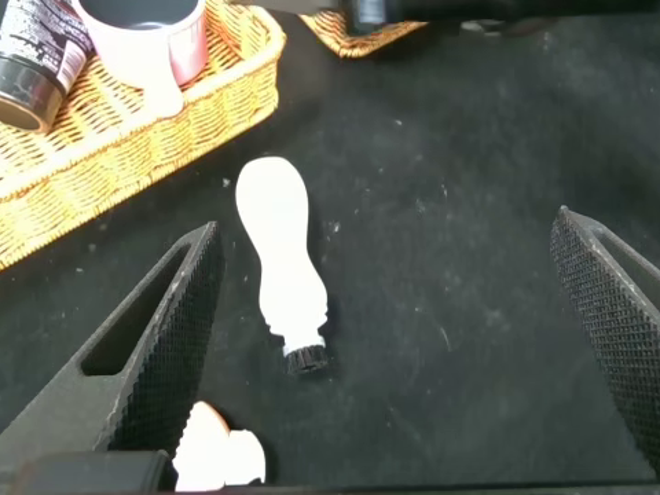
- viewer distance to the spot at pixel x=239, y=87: 33 centimeters.
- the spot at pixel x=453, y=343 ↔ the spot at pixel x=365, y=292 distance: 7 centimeters.
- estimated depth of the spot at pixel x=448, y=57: 44 centimeters.
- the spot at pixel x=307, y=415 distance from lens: 28 centimeters.
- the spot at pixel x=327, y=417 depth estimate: 28 centimeters.
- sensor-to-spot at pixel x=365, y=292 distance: 32 centimeters.
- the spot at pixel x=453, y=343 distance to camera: 31 centimeters.
